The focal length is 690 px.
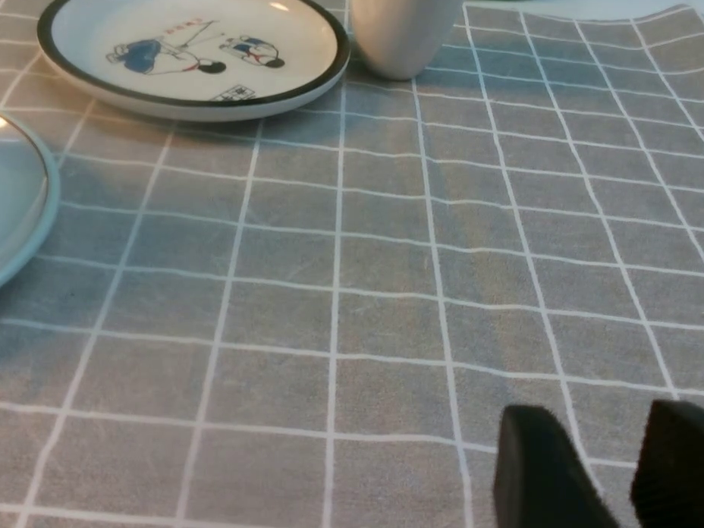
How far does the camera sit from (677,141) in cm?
46.7

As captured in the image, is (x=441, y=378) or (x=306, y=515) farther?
(x=441, y=378)

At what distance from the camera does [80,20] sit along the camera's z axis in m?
0.46

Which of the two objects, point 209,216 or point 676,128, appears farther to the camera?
point 676,128

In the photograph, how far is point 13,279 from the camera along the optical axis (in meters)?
0.30

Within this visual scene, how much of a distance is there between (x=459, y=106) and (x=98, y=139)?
231 millimetres

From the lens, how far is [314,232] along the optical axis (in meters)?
0.35

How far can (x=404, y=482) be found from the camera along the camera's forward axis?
9.87 inches

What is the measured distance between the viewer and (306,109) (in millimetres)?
436

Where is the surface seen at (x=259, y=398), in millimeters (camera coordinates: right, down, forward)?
(-36, 53, 270)

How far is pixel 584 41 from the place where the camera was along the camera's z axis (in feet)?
1.87

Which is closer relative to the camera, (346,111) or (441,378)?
(441,378)

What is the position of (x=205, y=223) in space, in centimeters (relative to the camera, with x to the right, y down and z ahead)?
(-7.3, -2.0, 34.3)

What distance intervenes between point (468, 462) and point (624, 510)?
6.0cm

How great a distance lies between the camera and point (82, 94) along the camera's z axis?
1.353ft

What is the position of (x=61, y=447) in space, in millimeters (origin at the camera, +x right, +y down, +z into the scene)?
(-103, 65, 243)

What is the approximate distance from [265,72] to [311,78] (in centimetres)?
3.2

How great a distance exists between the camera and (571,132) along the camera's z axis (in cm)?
45.8

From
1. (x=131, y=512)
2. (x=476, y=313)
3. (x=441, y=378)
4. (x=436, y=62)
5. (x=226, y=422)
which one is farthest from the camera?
(x=436, y=62)

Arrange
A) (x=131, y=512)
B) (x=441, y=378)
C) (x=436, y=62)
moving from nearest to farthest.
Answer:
1. (x=131, y=512)
2. (x=441, y=378)
3. (x=436, y=62)

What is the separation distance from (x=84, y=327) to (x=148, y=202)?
8.6 centimetres

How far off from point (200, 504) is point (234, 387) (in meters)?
0.05

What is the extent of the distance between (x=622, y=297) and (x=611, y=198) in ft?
0.28
